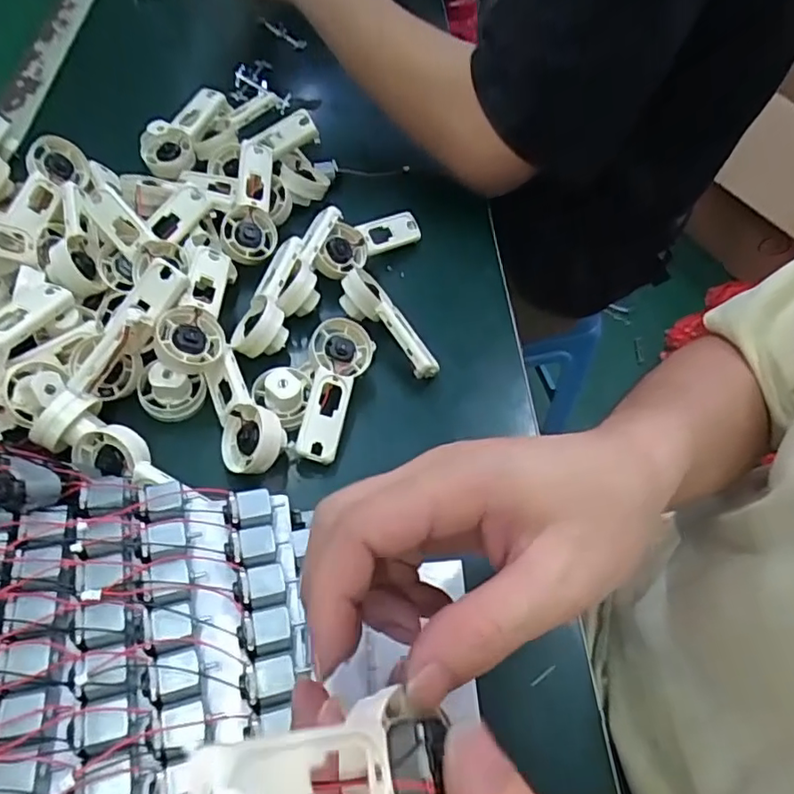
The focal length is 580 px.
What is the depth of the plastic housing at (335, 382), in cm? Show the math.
Opposite edges: (352, 320), (301, 457)
Physical size ≈ 9.2 cm
Size in the image = √((352 - 301)² + (457 - 320)²) = 146 px
Distance from the camera = focal length × physical size / size in the image = 580 × 9.2 / 146 = 36.5 cm
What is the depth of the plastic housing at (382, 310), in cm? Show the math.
Opposite edges: (343, 277), (431, 378)
Physical size ≈ 9.1 cm
Size in the image = √((431 - 343)² + (378 - 277)²) = 134 px
Distance from the camera = focal length × physical size / size in the image = 580 × 9.1 / 134 = 39.4 cm
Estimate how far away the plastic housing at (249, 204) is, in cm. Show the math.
Opposite edges: (249, 141), (248, 264)
Physical size ≈ 9.1 cm
Size in the image = √((249 - 248)² + (264 - 141)²) = 123 px
Distance from the camera = focal length × physical size / size in the image = 580 × 9.1 / 123 = 42.9 cm
